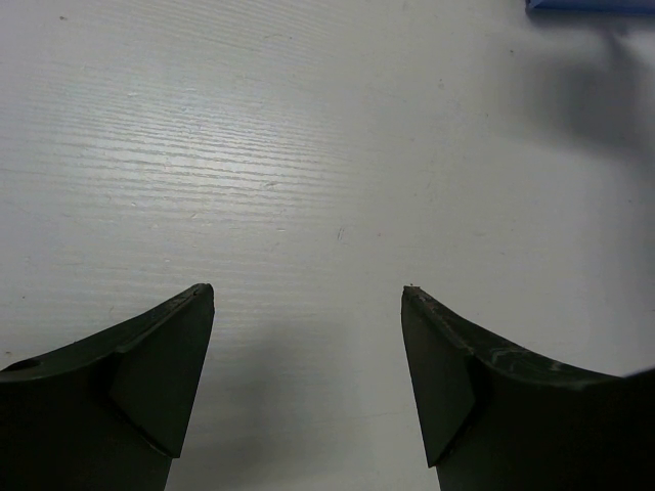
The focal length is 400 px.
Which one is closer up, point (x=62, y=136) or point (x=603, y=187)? Point (x=62, y=136).
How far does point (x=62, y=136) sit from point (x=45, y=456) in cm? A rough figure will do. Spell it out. Seventeen centimetres.
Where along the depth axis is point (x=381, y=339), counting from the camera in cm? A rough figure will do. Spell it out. Twenty-five centimetres.
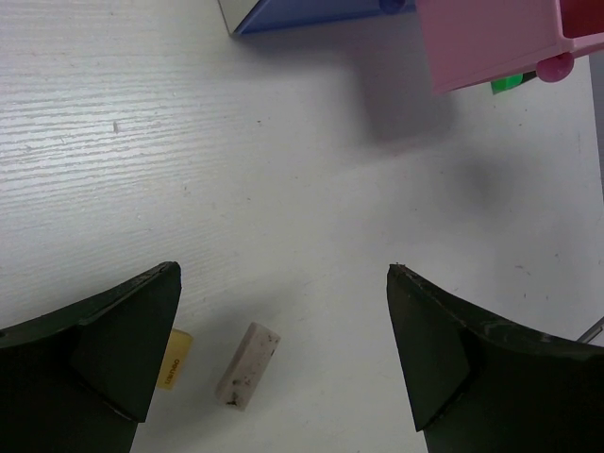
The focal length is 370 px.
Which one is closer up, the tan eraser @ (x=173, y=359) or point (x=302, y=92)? The tan eraser @ (x=173, y=359).
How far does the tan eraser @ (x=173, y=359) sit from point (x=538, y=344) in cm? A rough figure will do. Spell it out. Twenty centimetres.
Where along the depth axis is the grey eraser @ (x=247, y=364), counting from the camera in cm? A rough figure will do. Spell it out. Twenty-four centimetres.
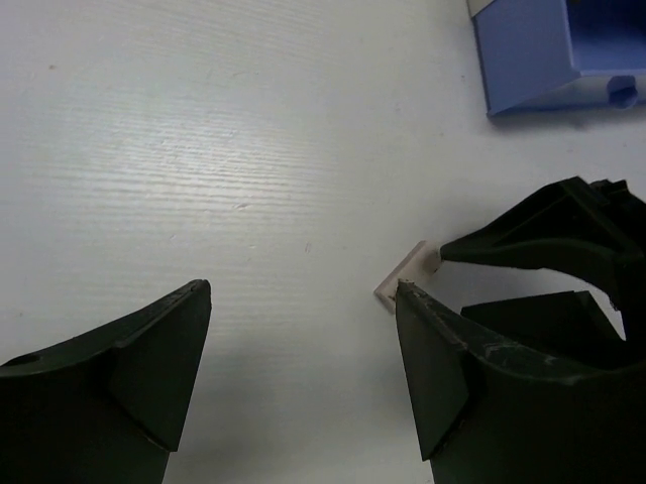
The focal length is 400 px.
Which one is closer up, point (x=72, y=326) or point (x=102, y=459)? Point (x=102, y=459).
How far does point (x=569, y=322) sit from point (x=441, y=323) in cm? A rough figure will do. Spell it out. Seventeen centimetres.
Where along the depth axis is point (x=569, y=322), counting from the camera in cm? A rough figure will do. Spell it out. Twenty-two centimetres.
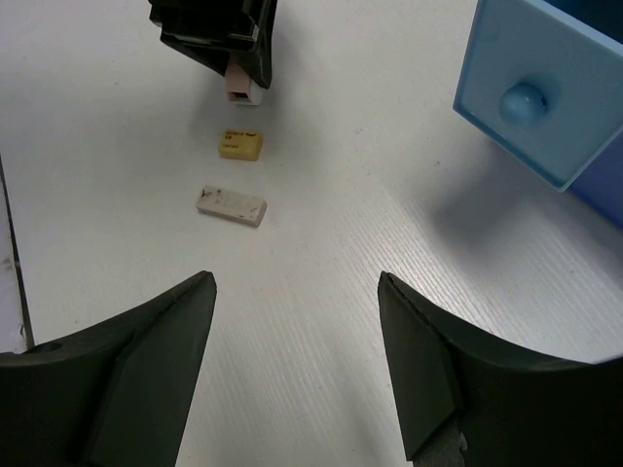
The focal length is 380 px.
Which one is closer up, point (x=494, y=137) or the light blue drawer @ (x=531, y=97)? The light blue drawer @ (x=531, y=97).
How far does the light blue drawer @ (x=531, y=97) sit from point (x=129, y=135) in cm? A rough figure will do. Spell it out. Thirty-three centimetres.
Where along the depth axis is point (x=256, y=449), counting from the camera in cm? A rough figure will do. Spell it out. Twenty-four centimetres.
